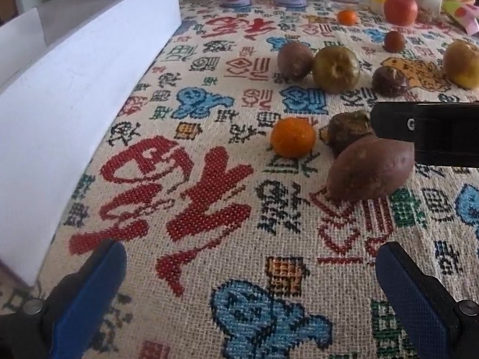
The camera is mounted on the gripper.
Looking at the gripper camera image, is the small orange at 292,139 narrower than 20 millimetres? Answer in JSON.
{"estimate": false}
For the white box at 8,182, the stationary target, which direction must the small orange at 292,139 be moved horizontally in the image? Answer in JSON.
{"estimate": "left"}
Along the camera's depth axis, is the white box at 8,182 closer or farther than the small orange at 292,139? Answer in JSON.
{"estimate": "closer"}
